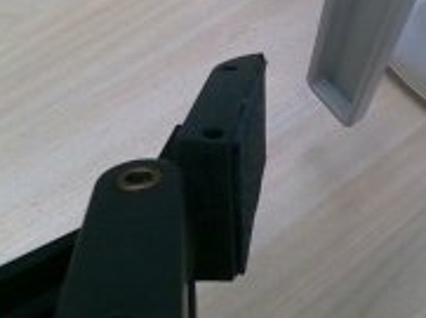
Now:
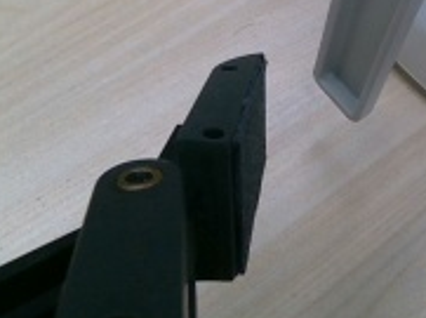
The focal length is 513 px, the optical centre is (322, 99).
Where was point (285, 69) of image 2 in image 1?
[280, 74]
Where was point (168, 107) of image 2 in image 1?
[164, 112]
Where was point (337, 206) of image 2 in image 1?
[332, 210]
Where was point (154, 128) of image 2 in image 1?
[149, 133]
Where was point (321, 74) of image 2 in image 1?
[314, 79]
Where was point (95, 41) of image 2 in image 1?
[91, 47]
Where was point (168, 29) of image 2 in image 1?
[164, 35]
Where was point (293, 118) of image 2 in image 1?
[287, 123]
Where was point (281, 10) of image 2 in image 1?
[276, 16]
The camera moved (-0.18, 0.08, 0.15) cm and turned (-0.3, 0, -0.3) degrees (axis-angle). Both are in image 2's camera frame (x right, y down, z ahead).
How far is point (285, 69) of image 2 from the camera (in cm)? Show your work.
Match in image 1: (280, 74)
Lens distortion: small
Corrected for the turn = (280, 74) rotated by (0.3, 0, 0.3) degrees = (280, 71)
Parallax in x = 280 - 285 = -5 px, too small to triangulate
Depth ≈ 19.2 cm
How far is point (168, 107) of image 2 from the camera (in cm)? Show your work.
Match in image 1: (164, 112)
Lens distortion: small
Corrected for the turn = (164, 112) rotated by (0.3, 0, 0.3) degrees = (164, 108)
Parallax in x = 164 - 168 = -4 px, too small to triangulate
Depth ≈ 17.9 cm
